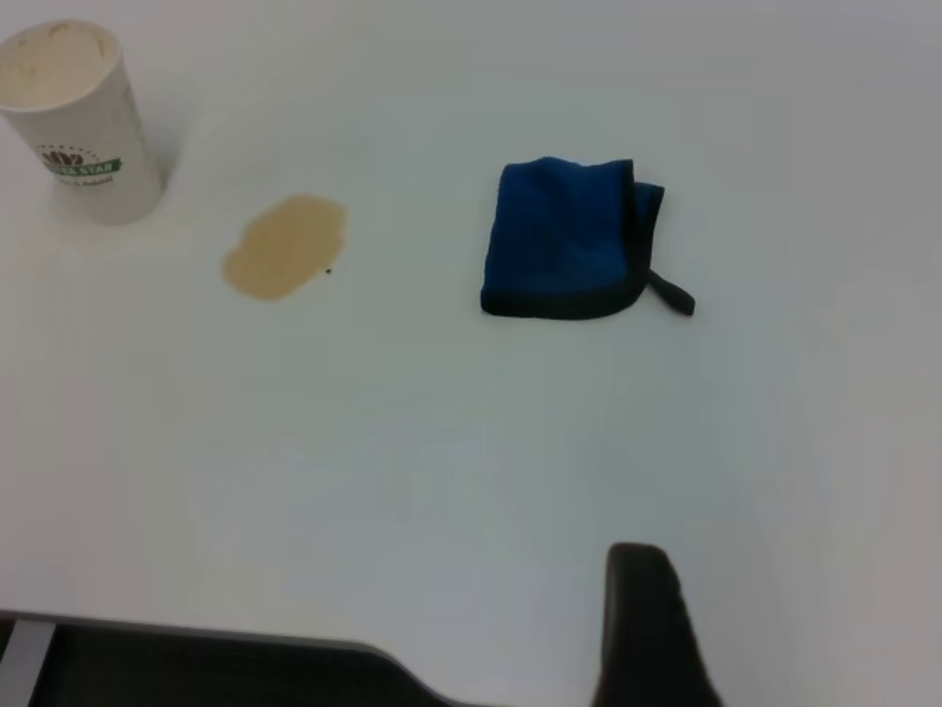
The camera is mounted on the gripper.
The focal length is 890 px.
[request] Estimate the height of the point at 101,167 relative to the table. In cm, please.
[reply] ~5 cm
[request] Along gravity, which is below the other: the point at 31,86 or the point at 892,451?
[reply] the point at 892,451
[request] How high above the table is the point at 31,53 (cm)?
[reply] ~12 cm
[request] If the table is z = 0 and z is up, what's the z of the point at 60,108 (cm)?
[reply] ~11 cm
